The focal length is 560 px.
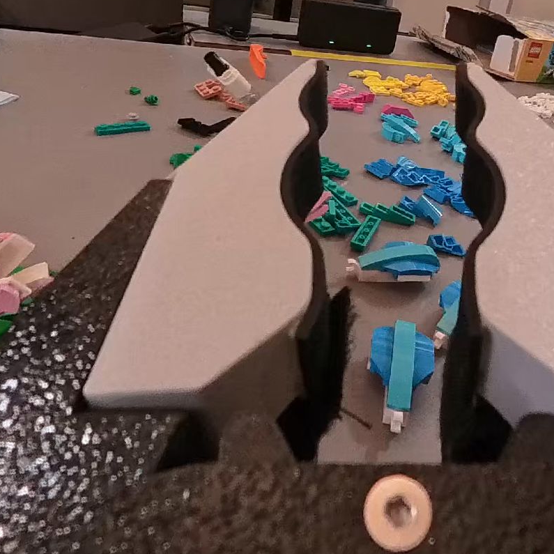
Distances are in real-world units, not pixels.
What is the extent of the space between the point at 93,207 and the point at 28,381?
23.5cm

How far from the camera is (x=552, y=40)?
2.048 feet

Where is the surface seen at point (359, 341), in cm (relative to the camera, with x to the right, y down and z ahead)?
(3.6, 2.4, 23.9)

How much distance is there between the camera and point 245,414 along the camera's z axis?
75 mm

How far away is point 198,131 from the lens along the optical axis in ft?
1.26

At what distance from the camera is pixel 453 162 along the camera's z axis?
40.3 centimetres

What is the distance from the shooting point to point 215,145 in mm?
103

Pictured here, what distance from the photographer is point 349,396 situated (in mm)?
217

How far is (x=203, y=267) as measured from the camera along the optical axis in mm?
84

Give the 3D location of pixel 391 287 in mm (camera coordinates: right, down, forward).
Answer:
(56, 4, 271)

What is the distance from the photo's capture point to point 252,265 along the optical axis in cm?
8.3

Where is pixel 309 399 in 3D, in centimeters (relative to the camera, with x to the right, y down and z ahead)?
(1.4, 3.9, 21.3)

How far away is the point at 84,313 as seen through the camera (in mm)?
82
